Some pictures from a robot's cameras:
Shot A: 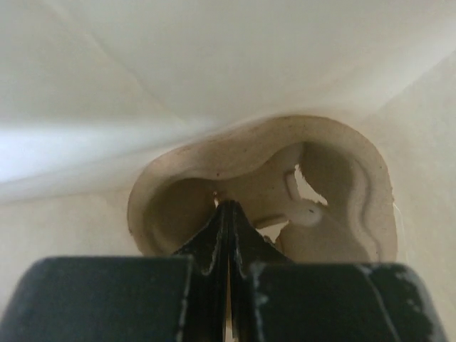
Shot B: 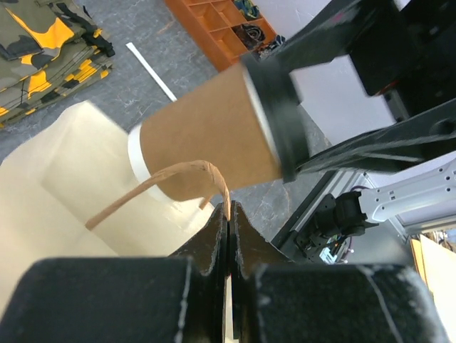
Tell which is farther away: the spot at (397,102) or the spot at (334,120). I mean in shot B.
the spot at (334,120)
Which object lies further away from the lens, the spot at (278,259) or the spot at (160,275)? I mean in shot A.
the spot at (278,259)
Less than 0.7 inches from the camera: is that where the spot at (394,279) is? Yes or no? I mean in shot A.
no
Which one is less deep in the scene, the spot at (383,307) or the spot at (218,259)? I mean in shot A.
the spot at (383,307)
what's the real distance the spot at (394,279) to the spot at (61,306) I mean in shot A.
1.5 inches
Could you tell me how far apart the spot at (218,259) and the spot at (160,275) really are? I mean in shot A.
1.8 inches
